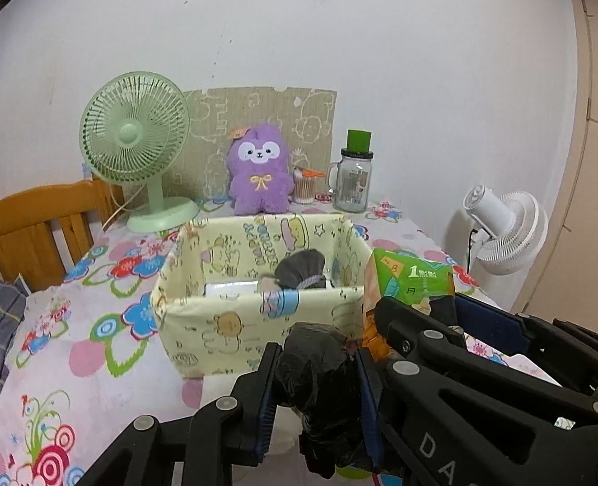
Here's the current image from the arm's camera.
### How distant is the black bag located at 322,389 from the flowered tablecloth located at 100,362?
28.4 centimeters.

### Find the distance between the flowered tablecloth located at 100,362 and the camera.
23.0 centimeters.

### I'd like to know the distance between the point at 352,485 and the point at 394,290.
15.4 centimeters.

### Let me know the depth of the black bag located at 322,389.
8.6 centimeters.

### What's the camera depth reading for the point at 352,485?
14.4 centimeters.

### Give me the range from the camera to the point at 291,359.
9.3 centimeters.

